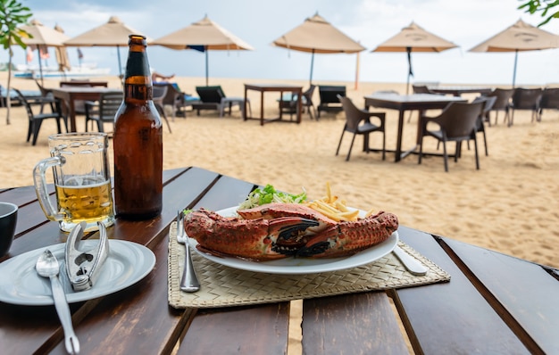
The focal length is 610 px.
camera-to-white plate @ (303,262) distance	81.3 cm
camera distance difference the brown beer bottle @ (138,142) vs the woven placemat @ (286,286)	18.2 cm
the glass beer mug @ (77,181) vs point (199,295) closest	point (199,295)
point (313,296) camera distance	78.3 cm
